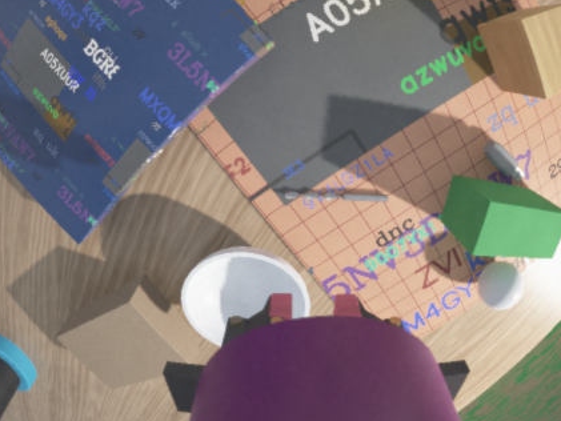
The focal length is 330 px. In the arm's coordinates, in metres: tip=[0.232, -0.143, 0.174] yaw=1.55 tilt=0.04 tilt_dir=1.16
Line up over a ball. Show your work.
Ball: pixel (500, 285)
Where the gripper would land: (302, 218)
Gap right in the image ≈ 0.151 m
Gap up in the image ≈ -0.039 m
Image right, in the arm's axes = (cos(yaw), sin(yaw)) = (cos(1.55), sin(1.55)) = (0.021, 1.000)
Image up, in the arm's axes = (-sin(yaw), cos(yaw)) = (-1.000, 0.021)
Move = gap right · image right + gap up · image up = 0.151 · (0.021, 1.000) + (-0.039) · (-1.000, 0.021) = (0.042, 0.150) m
Target = tip + move = (0.232, -0.143) + (0.042, 0.150) = (0.274, 0.007) m
Length of the move = √(0.042² + 0.150²) = 0.156 m
Lined up before the move (within 0.02 m)? 0.156 ≥ 0.02, so no
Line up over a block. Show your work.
Block: pixel (503, 219)
Where the gripper would land: (302, 218)
Gap right in the image ≈ 0.117 m
Gap up in the image ≈ 0.024 m
Image right, in the arm's axes = (cos(yaw), sin(yaw)) = (cos(1.55), sin(1.55)) = (0.021, 1.000)
Image up, in the arm's axes = (-sin(yaw), cos(yaw)) = (-1.000, 0.021)
Move = gap right · image right + gap up · image up = 0.117 · (0.021, 1.000) + 0.024 · (-1.000, 0.021) = (-0.022, 0.118) m
Target = tip + move = (0.232, -0.143) + (-0.022, 0.118) = (0.210, -0.025) m
Length of the move = √((-0.022)² + 0.118²) = 0.120 m
Lined up before the move (within 0.02 m)? 0.120 ≥ 0.02, so no
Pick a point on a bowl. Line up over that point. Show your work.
Bowl: pixel (237, 288)
Where the gripper would land: (302, 218)
Gap right in the image ≈ -0.045 m
Gap up in the image ≈ -0.055 m
Image right, in the arm's axes = (cos(yaw), sin(yaw)) = (cos(1.55), sin(1.55)) = (0.021, 1.000)
Image up, in the arm's axes = (-sin(yaw), cos(yaw)) = (-1.000, 0.021)
Move = gap right · image right + gap up · image up = -0.045 · (0.021, 1.000) + (-0.055) · (-1.000, 0.021) = (0.054, -0.046) m
Target = tip + move = (0.232, -0.143) + (0.054, -0.046) = (0.286, -0.189) m
Length of the move = √(0.054² + (-0.046)²) = 0.071 m
Lined up before the move (within 0.02 m)? 0.071 ≥ 0.02, so no
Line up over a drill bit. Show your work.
Drill bit: pixel (340, 196)
Where the gripper would land: (302, 218)
Gap right in the image ≈ 0.024 m
Gap up in the image ≈ 0.017 m
Image right, in the arm's axes = (cos(yaw), sin(yaw)) = (cos(1.55), sin(1.55)) = (0.021, 1.000)
Image up, in the arm's axes = (-sin(yaw), cos(yaw)) = (-1.000, 0.021)
Move = gap right · image right + gap up · image up = 0.024 · (0.021, 1.000) + 0.017 · (-1.000, 0.021) = (-0.016, 0.024) m
Target = tip + move = (0.232, -0.143) + (-0.016, 0.024) = (0.216, -0.119) m
Length of the move = √((-0.016)² + 0.024²) = 0.029 m
Lined up before the move (within 0.02 m)? 0.029 ≥ 0.02, so no
